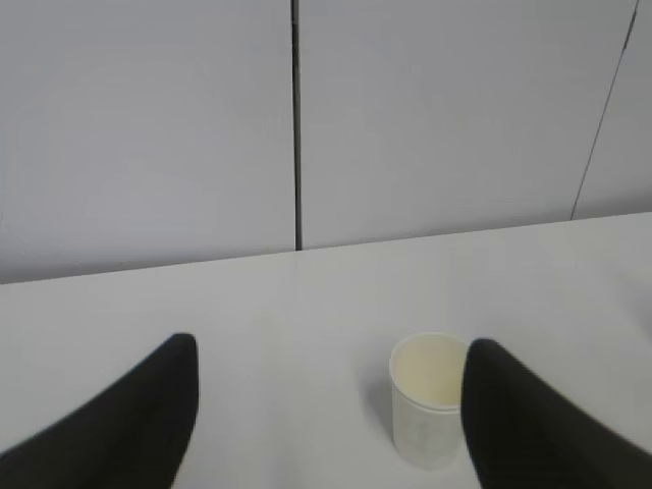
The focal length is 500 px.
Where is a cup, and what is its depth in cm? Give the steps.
Pixel: (426, 362)
Edge pixels: (422, 467), (430, 333)
Size in the image = √((430 - 422)² + (467 - 333)²) = 134 px
True size ≈ 10.1 cm
Depth = focal length × true size / size in the image = 500 × 10.1 / 134 = 37.7 cm
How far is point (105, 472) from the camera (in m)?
0.074
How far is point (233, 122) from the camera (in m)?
0.534
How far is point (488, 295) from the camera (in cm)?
55.3
